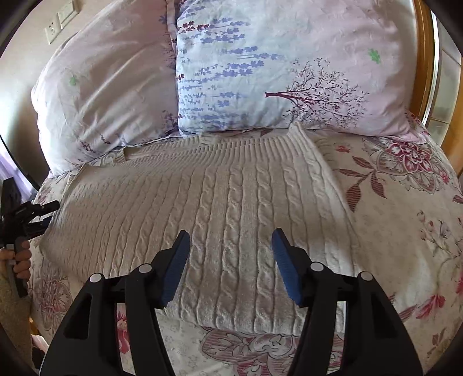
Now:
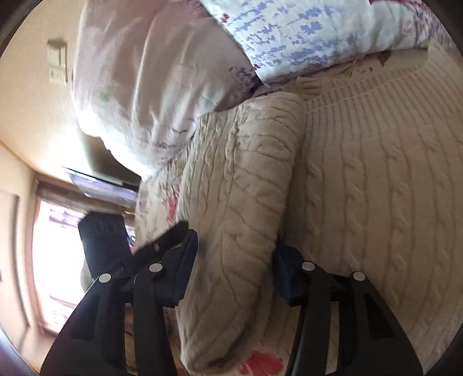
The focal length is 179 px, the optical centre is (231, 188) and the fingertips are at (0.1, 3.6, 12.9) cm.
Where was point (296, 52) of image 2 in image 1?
[208, 115]
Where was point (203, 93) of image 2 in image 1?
[137, 120]
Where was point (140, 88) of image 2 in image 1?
[101, 91]
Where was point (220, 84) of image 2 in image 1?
[151, 118]
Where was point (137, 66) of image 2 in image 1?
[109, 75]
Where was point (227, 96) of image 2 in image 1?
[151, 129]
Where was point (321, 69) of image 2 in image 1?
[219, 131]
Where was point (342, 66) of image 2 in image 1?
[233, 132]
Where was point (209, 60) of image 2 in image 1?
[153, 99]
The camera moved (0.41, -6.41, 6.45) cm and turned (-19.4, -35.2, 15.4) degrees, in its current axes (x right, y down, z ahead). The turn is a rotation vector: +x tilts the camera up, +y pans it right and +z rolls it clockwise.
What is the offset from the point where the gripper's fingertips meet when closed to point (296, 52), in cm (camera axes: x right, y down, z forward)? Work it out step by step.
In image 1: (208, 115)
Lens distortion: too large to triangulate
Estimated depth ≈ 11.7 cm
Right of the camera ≈ 5.8 cm
Down from the camera ≈ -12.1 cm
From the fingertips = (right, down, depth) − fingertips = (5.8, -12.1, 11.7) − (0.1, 3.6, 12.9) = (5.7, -15.7, -1.2) cm
Between the fingers? no
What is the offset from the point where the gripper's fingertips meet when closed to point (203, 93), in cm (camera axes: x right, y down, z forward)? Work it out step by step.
In image 1: (137, 120)
Lens distortion: too large to triangulate
Estimated depth ≈ 21.6 cm
Right of the camera ≈ -3.7 cm
Down from the camera ≈ -12.7 cm
From the fingertips = (right, down, depth) − fingertips = (-3.7, -12.7, 21.6) − (0.1, 3.6, 12.9) = (-3.8, -16.3, 8.7) cm
Between the fingers? no
